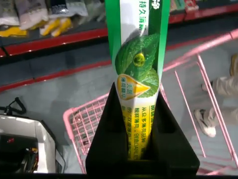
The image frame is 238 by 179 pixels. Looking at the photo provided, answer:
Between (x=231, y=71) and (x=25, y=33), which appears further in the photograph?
(x=231, y=71)

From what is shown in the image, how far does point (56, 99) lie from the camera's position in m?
1.154

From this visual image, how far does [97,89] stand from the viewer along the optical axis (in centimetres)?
122.9

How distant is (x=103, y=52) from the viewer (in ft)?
3.698

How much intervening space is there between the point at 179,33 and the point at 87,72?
30.08 inches

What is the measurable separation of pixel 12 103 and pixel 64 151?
476mm

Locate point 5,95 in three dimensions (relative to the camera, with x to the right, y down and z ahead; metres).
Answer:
(-0.761, 0.042, 1.077)

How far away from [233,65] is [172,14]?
3.279 ft

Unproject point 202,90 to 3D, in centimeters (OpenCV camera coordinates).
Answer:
(72.4, 0.9, 144.4)

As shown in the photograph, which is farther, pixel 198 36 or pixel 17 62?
pixel 198 36

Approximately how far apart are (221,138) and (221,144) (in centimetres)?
6.0

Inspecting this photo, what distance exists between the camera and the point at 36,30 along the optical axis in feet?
2.247

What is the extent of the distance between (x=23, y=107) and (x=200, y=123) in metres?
1.339

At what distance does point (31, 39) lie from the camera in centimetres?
68.0

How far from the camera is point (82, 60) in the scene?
109.3 cm

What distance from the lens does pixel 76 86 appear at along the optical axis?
3.917ft

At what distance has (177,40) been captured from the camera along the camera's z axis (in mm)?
1252

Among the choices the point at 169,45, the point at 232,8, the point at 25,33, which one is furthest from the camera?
the point at 169,45

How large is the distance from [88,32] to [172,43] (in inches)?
29.19

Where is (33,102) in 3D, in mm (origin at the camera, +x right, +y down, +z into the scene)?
(-593, 89, 1117)

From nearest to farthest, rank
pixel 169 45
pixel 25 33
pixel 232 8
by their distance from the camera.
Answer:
pixel 25 33
pixel 232 8
pixel 169 45

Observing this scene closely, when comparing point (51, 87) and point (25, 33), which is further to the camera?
point (51, 87)

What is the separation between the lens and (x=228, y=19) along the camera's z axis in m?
1.382
